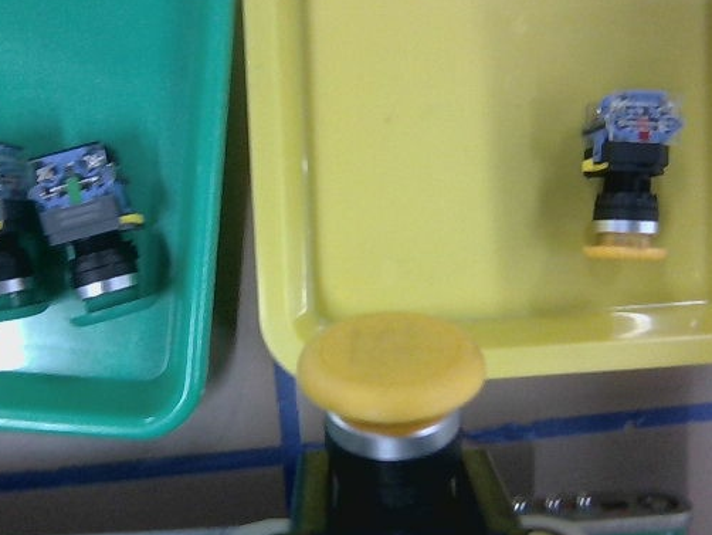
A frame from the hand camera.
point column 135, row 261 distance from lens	28.6 cm
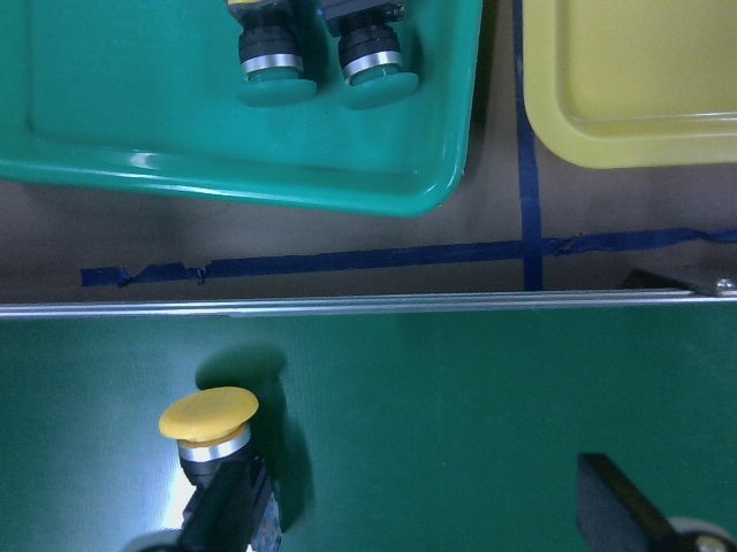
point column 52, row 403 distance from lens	23.8 cm
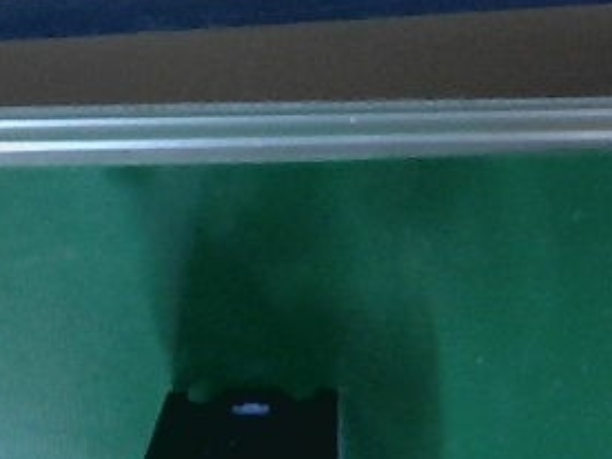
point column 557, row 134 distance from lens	15.4 cm
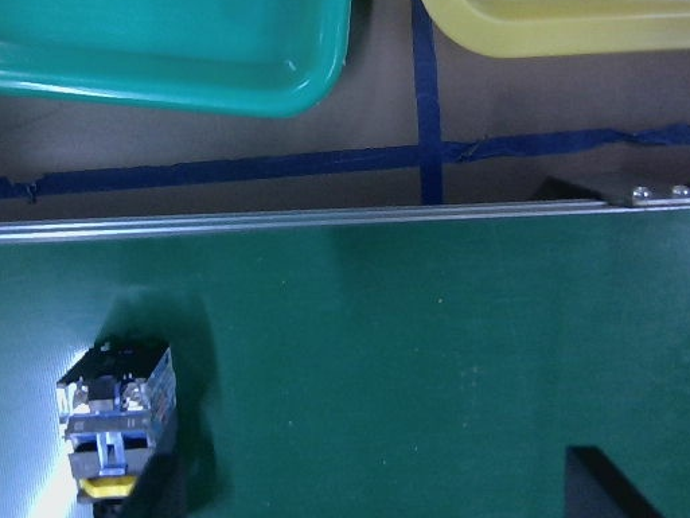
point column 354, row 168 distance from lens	28.1 cm
